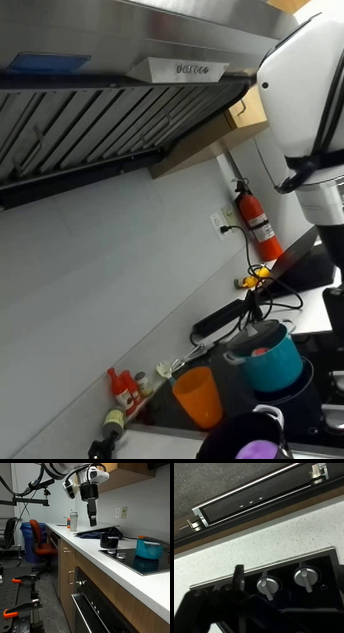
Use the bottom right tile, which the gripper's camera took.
How far does the cooktop located at (331, 597) lie from the point of view of this shot in m?

0.344

Estimate the camera's range to the spot at pixel (332, 531). Use m.

0.282

Estimate, in the real 3D scene, the distance from the spot at pixel (214, 560) to the cooktop located at (331, 597). Use m.

0.242

Can you tell me whether the spot at pixel (284, 564) or the spot at pixel (177, 510) is closer to the camera?

spot at pixel (284, 564)

Which object has the greater depth, the spot at pixel (235, 526) or the spot at pixel (306, 550)?

spot at pixel (235, 526)

Work out how far the spot at pixel (214, 560) is from the camera's viewpoint. Use m.

0.337

